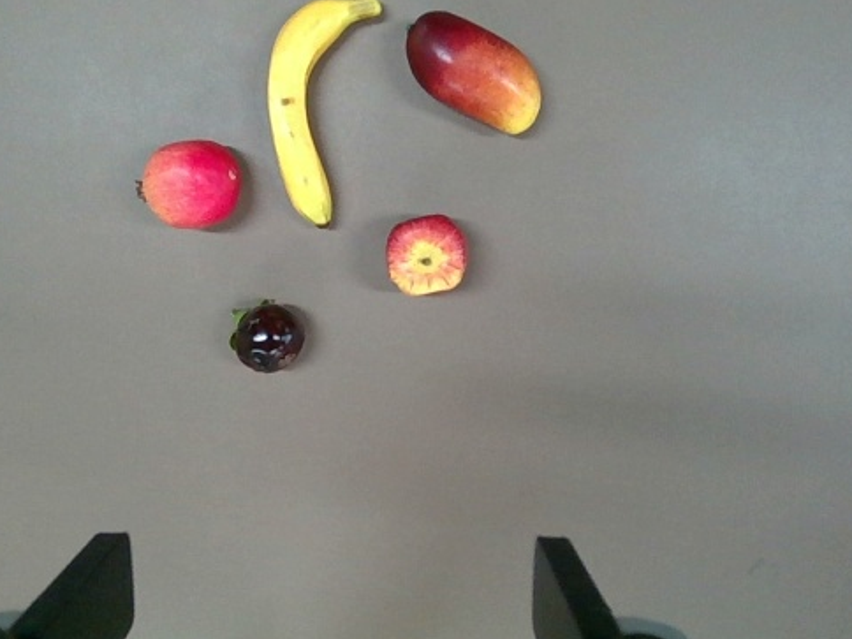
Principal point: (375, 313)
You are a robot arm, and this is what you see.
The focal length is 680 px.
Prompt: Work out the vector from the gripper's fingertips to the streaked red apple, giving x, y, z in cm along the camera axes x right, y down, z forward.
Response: (5.3, -10.7, 38.1)

